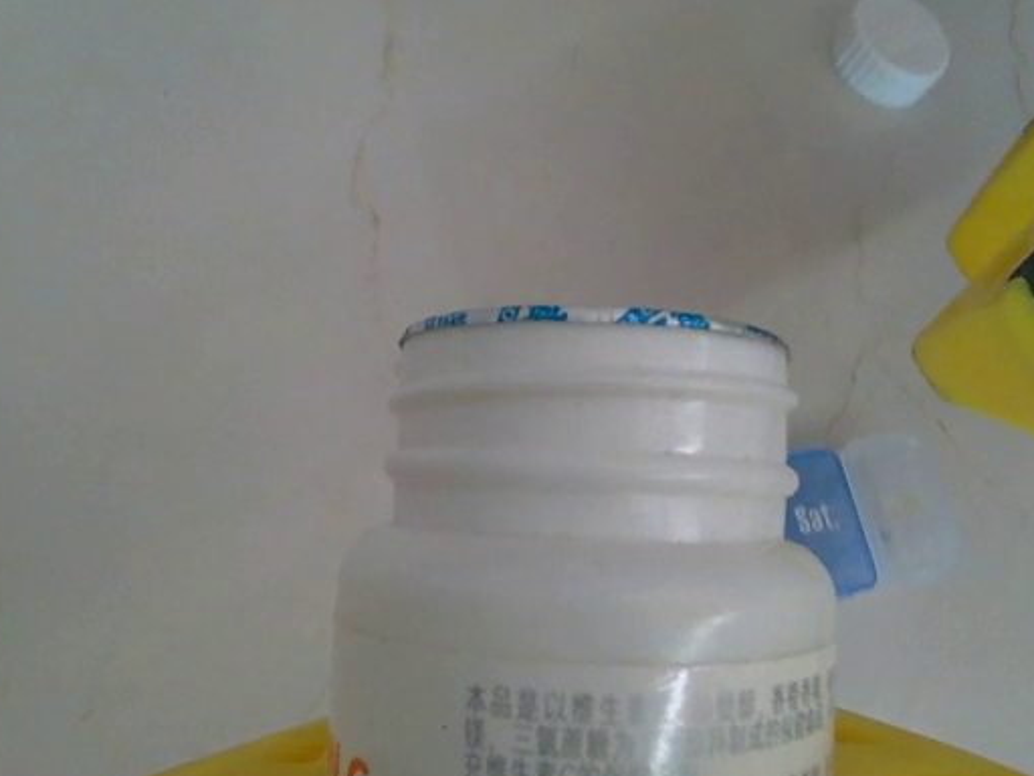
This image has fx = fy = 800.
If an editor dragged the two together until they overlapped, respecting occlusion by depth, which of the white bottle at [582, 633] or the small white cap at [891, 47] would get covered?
the small white cap

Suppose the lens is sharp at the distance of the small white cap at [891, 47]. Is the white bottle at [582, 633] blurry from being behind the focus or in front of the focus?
in front of the focus

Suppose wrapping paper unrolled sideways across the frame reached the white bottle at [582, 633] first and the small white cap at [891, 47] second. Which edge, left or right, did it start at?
left

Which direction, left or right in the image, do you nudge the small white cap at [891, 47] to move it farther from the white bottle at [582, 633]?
right

